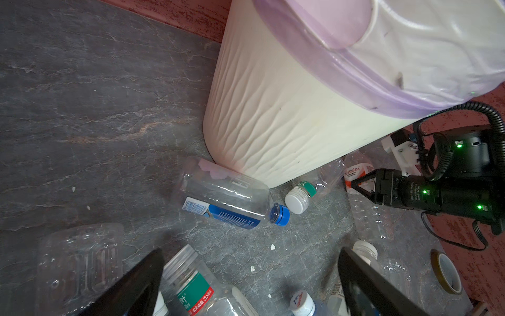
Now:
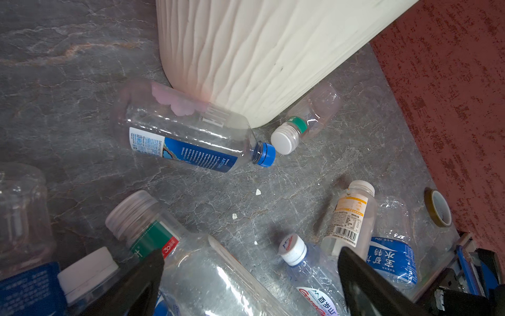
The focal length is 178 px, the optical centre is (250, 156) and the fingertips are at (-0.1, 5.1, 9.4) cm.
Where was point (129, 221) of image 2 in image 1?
[179, 271]
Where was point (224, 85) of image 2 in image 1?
[254, 165]
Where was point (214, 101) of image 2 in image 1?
[243, 172]
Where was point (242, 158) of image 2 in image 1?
[264, 220]
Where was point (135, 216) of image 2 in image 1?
[184, 267]
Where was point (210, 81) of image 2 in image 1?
[243, 160]
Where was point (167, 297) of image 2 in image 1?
out of view
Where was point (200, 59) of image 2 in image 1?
[239, 148]
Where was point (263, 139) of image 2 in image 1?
[279, 198]
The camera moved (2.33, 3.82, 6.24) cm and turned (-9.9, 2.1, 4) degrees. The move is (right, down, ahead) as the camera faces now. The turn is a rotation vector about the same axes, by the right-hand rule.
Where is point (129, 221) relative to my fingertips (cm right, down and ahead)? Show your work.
Match in image 1: (179, 271)
Lens distortion: small
Without the rotation = (179, 271) rotated by (9.9, -2.1, -4) degrees = (185, 237)
Shift in x = 185 − 129 = 56 px
Pixels from centre = 185 − 250 = -65 px
Depth = (focal length × move right − pixels from centre × move ahead) ÷ shift = (178 × 2.33 − (-65) × 6.24) ÷ 56 = (414.74 − (-405.6)) ÷ 56 = 820.34 ÷ 56 = 14.6 cm
Right of the camera ≈ -9.9 cm
Down from the camera ≈ 5.0 cm
Offset = (right, down, depth) − fingertips = (-9.9, 5.0, 14.6) − (-0.1, 5.1, 9.4) = (-9.8, -0.1, 5.2) cm
Between the fingers? no
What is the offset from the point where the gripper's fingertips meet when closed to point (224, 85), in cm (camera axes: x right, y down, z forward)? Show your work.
Match in image 1: (254, 165)
Lens distortion: small, but non-square pixels can throw off triangulation
Depth by eye ≈ 19.2 cm
Right of the camera ≈ -2.8 cm
Down from the camera ≈ -7.2 cm
Offset = (right, down, depth) − fingertips = (-2.8, -7.2, 19.2) − (-0.1, 5.1, 9.4) = (-2.7, -12.3, 9.8) cm
Between the fingers? no
